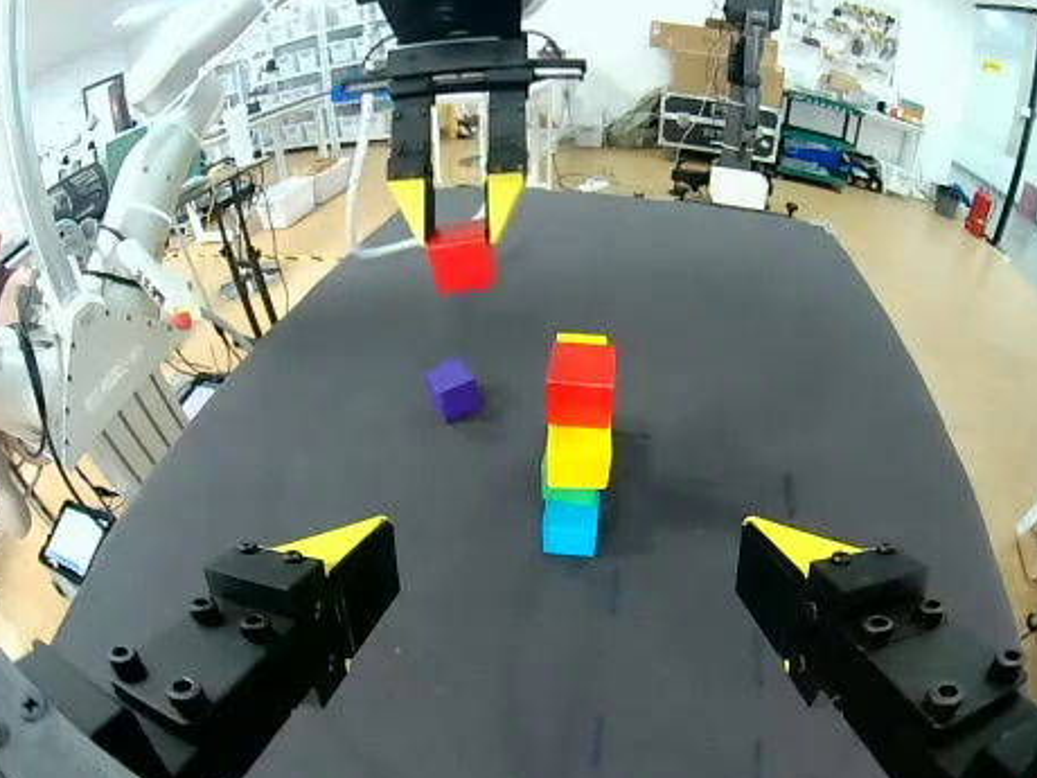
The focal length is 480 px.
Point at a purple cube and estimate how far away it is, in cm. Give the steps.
Pixel: (451, 386)
Opposite edges: (441, 363), (467, 416)
Apparent span = √((467 - 441)² + (416 - 363)²) = 59 px
Actual span ≈ 4.4 cm
Distance = focal length × actual span / apparent span = 480 × 4.4 / 59 = 35.8 cm
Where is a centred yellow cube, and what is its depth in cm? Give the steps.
Pixel: (578, 452)
Opposite edges: (545, 456), (608, 460)
Apparent span = √((608 - 545)² + (460 - 456)²) = 63 px
Actual span ≈ 3.0 cm
Distance = focal length × actual span / apparent span = 480 × 3.0 / 63 = 22.9 cm
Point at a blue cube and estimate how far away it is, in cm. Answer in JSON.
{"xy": [573, 526], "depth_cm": 25.5}
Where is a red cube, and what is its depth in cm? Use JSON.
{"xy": [463, 255], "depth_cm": 23.0}
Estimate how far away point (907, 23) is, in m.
2.656
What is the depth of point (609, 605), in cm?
24.1
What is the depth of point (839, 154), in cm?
332.5
